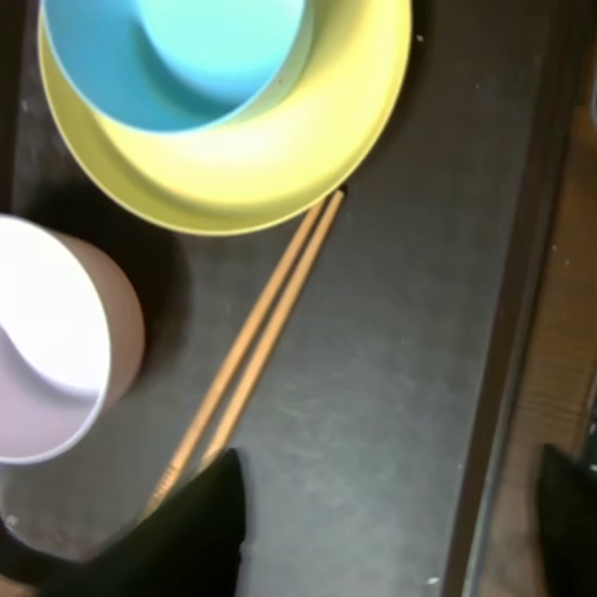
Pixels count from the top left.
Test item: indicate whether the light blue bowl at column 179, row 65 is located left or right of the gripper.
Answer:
left
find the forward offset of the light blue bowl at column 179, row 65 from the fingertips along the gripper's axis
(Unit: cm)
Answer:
22.2
